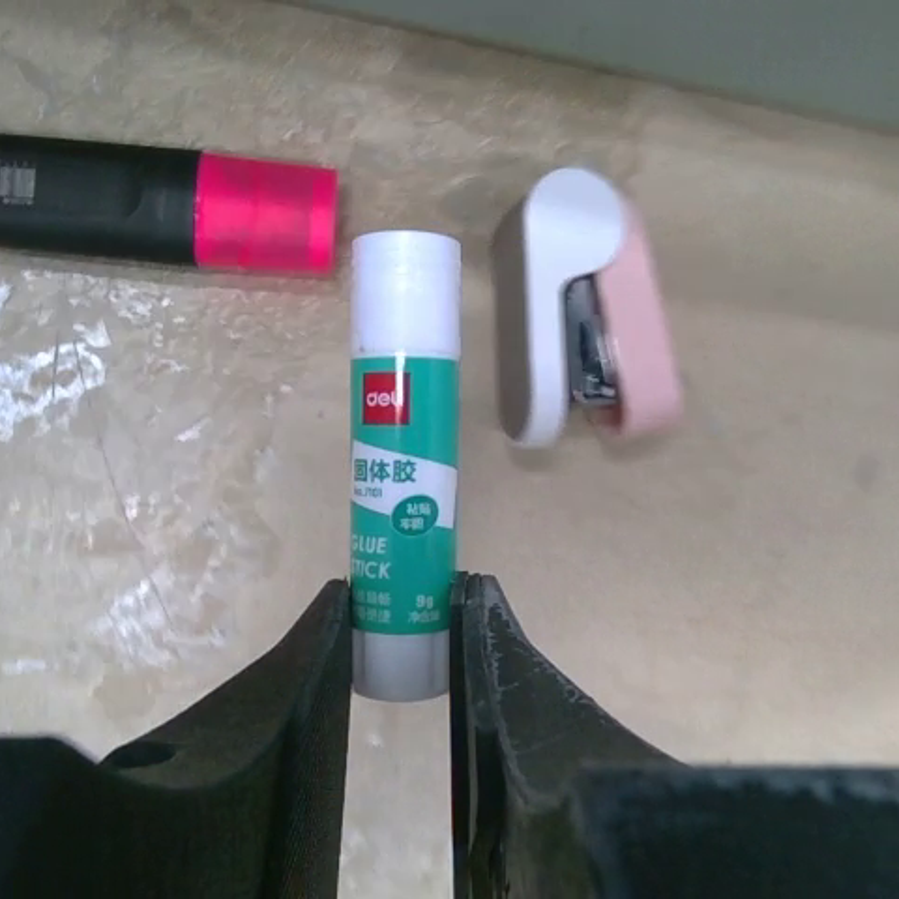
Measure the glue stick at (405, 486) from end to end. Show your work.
Real span ~ 7.7 cm
Edges: (405, 231), (405, 701)
Apparent span = 701 - 231 = 470 px
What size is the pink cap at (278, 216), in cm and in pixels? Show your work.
Real span ~ 3.2 cm
Edges: (196, 209), (336, 222)
Apparent span = sqrt((336 - 196)**2 + (222 - 209)**2) = 141 px
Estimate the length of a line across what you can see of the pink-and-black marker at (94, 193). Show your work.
Real span ~ 2.6 cm
Edges: (88, 254), (100, 142)
Apparent span = sqrt((100 - 88)**2 + (254 - 142)**2) = 113 px
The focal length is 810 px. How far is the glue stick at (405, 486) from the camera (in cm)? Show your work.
Distance = focal length * real span / apparent span = 810 * 7.7 / 470 = 13.3 cm
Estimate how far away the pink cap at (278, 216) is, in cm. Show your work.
Distance = focal length * real span / apparent span = 810 * 3.2 / 141 = 18.4 cm
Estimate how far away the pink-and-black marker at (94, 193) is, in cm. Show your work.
Distance = focal length * real span / apparent span = 810 * 2.6 / 113 = 18.6 cm
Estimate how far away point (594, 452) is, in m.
0.22
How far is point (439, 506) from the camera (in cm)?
13.6
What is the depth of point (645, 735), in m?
0.22
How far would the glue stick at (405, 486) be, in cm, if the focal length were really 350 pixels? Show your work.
Distance = focal length * real span / apparent span = 350 * 7.7 / 470 = 5.7 cm
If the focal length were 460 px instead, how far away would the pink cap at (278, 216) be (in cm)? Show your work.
Distance = focal length * real span / apparent span = 460 * 3.2 / 141 = 10.4 cm
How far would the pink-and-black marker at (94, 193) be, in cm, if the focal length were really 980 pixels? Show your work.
Distance = focal length * real span / apparent span = 980 * 2.6 / 113 = 22.5 cm
